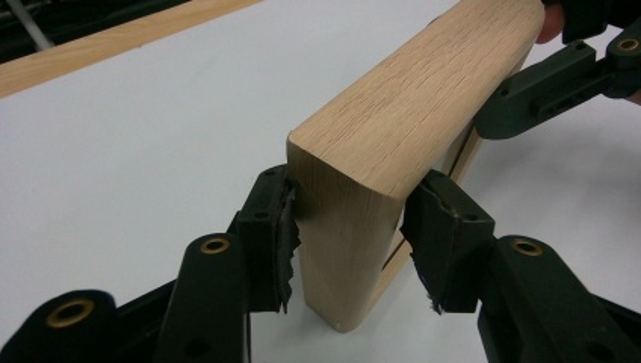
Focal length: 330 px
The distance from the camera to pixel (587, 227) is 20.8 centimeters.
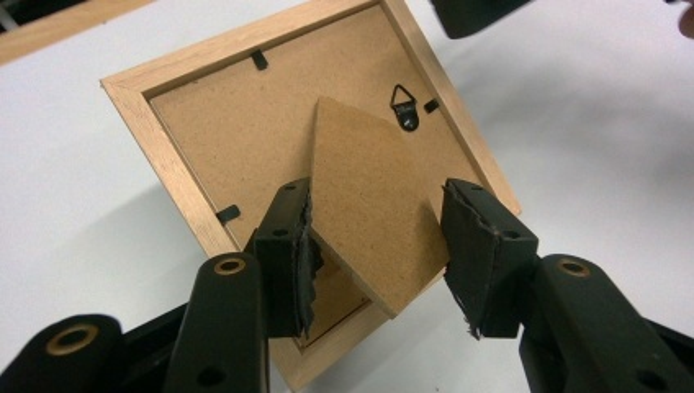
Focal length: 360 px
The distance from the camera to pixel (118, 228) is 18.3 centimeters.
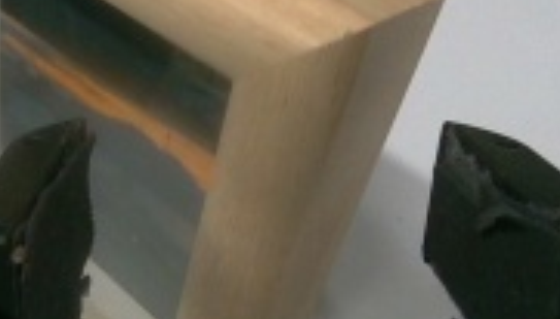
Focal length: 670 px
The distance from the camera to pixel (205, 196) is 11.4 centimeters.
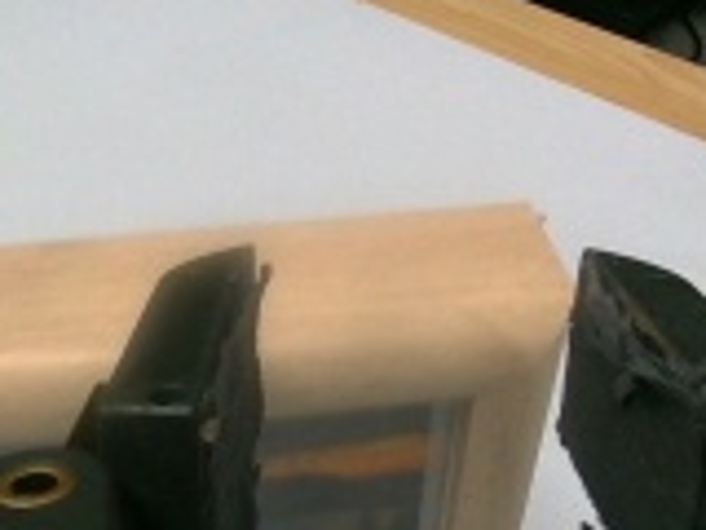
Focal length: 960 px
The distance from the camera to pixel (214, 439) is 7.5 centimeters.
